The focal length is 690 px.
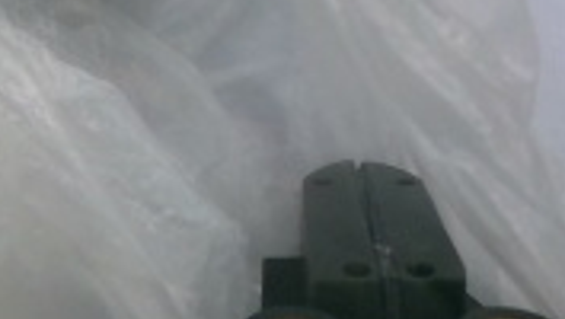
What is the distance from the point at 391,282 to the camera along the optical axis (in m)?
0.079

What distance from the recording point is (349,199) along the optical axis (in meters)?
0.097

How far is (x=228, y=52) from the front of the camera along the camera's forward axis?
4.81 inches

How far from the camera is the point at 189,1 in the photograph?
12.4 centimetres

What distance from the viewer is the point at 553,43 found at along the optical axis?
137 mm

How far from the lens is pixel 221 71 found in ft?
0.397

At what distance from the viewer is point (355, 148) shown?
12.1cm
